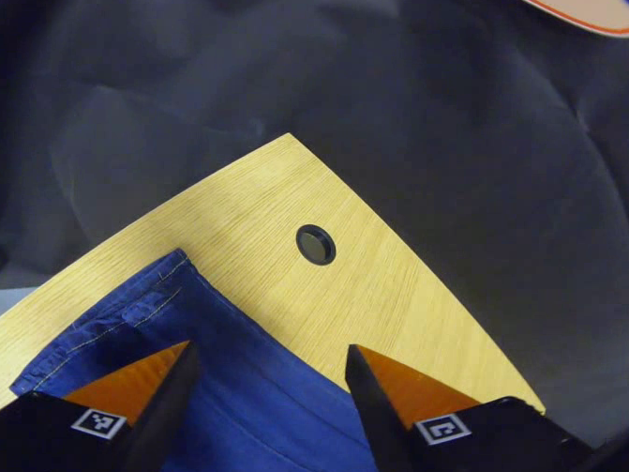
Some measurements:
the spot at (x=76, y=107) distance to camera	35 cm
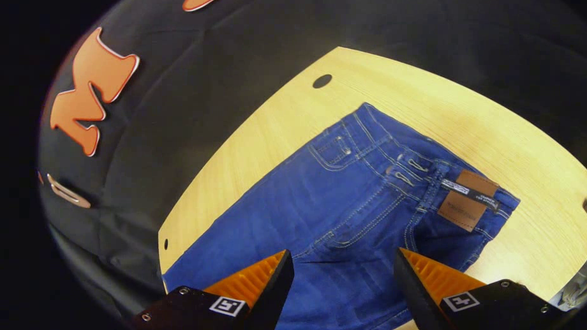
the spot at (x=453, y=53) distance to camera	40 cm
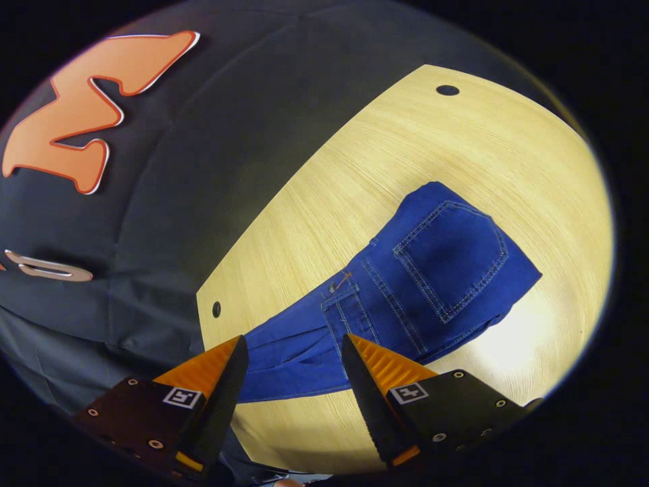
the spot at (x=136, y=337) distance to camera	47 cm
